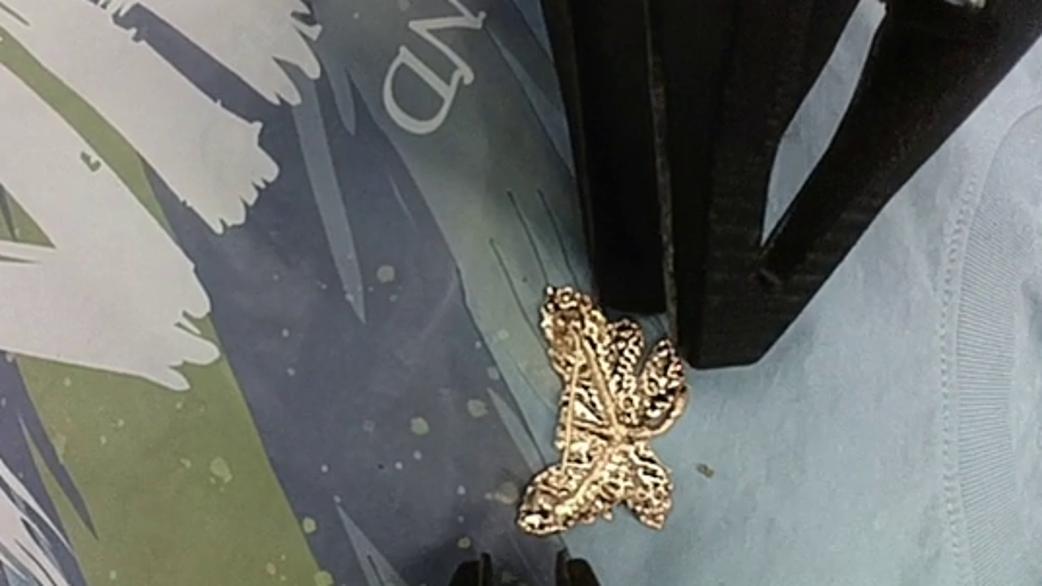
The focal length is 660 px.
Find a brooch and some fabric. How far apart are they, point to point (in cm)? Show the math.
Brooch: pixel (619, 400), depth ≈ 10.7 cm
Fabric: pixel (231, 220), depth ≈ 11.0 cm
Difference across the image ≈ 7.5 cm
Depth difference = 11.0 − 10.7 = 0.3 cm
Straight-line distance = √(difference across the image² + depth difference²) = √(7.5² + 0.3²) = 7.5 cm
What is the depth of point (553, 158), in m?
0.12
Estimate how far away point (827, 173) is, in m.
0.09
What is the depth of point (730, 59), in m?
0.06
